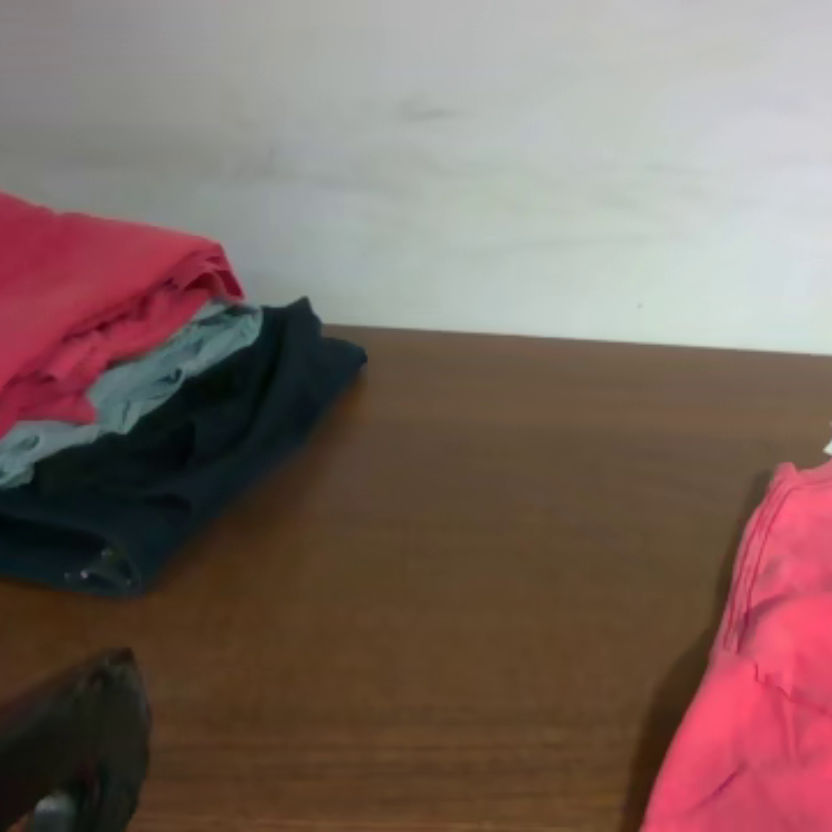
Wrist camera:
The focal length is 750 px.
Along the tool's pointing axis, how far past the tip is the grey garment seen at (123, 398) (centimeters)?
28.6 cm

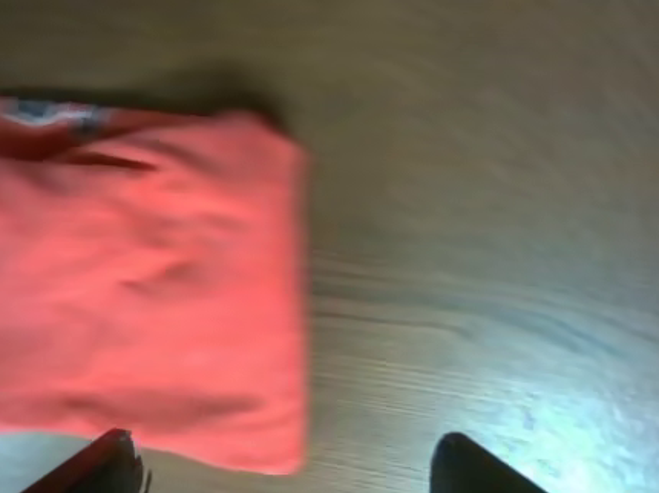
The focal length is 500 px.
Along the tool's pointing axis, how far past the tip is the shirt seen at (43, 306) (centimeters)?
12.8 cm

